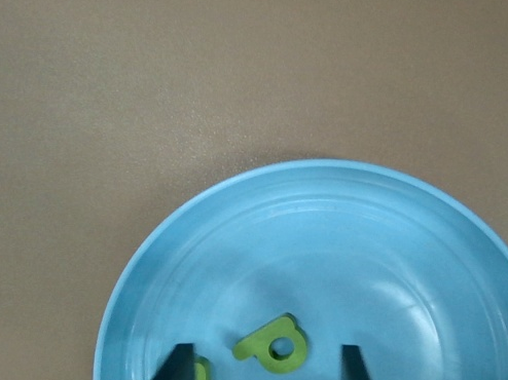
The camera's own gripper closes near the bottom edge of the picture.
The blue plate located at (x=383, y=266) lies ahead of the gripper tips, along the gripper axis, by 3 cm.
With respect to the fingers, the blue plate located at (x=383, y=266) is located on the right.
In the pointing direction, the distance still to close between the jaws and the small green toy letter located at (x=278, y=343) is 3 cm.
